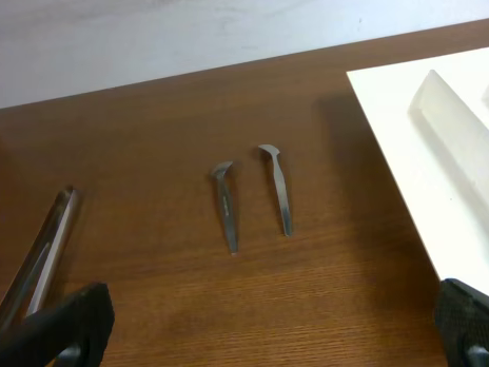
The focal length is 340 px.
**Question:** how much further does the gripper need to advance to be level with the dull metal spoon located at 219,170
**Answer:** The dull metal spoon located at 219,170: 27.0 cm.

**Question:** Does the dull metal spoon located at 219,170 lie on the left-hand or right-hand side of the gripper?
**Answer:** Left!

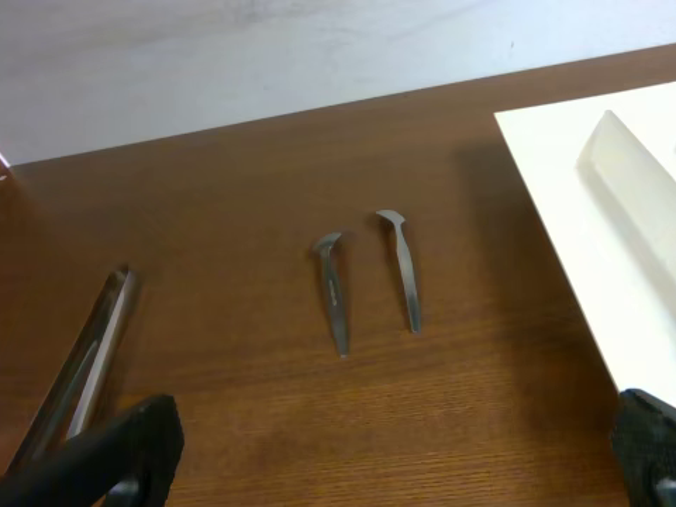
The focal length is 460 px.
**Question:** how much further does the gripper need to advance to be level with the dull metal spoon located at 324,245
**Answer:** The dull metal spoon located at 324,245: 26.9 cm.

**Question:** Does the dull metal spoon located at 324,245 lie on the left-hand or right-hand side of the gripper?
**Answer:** Left!

